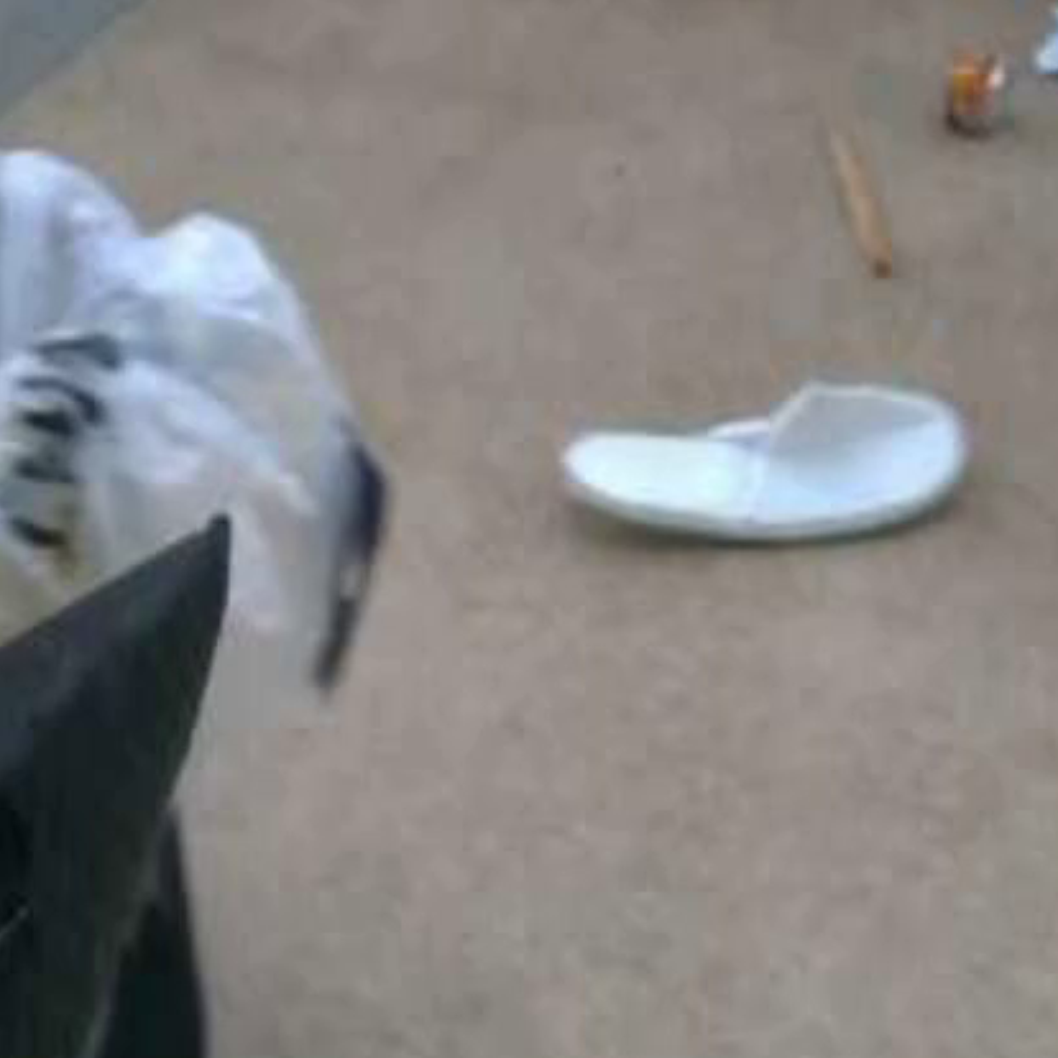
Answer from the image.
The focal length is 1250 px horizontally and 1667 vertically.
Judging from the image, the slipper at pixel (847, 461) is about 0.241 m long.
